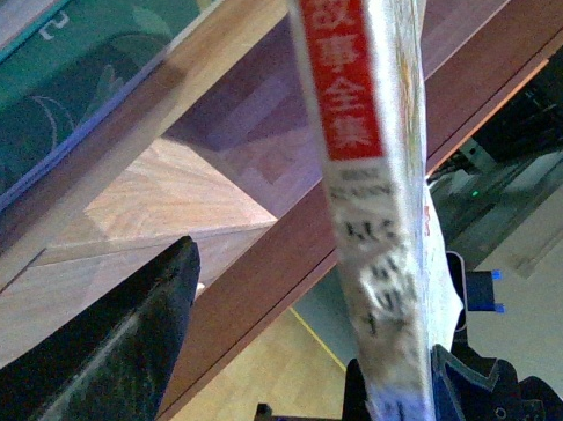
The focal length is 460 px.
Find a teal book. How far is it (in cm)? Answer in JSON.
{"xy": [68, 75], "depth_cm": 23.0}
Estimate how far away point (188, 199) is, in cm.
54.4
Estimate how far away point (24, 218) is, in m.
0.237
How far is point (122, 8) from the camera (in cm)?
23.1
